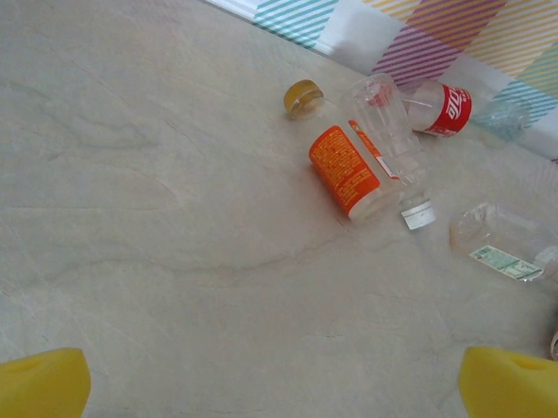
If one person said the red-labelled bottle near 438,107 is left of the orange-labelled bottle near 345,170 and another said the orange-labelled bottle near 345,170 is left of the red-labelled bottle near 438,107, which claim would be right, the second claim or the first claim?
The second claim

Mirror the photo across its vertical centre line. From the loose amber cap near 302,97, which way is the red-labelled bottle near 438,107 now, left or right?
Left

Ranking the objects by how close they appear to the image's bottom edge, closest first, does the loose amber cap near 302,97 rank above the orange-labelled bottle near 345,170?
No

